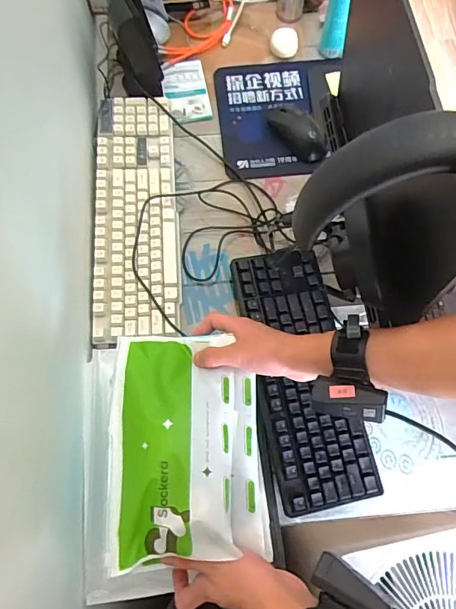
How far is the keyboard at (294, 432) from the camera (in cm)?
61.9
